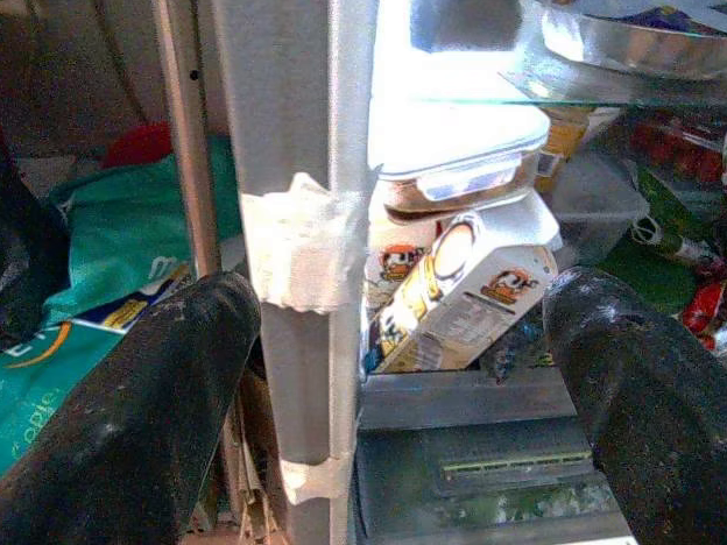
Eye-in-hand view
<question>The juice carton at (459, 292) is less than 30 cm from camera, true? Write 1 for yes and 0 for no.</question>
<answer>0</answer>
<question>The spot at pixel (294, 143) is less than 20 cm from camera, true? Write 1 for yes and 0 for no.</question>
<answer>1</answer>
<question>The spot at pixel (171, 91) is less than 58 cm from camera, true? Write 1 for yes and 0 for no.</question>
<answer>1</answer>
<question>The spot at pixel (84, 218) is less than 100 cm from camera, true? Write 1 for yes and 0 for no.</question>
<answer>1</answer>
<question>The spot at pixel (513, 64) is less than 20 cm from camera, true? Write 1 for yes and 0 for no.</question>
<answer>0</answer>
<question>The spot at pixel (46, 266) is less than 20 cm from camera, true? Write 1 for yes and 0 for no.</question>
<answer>0</answer>
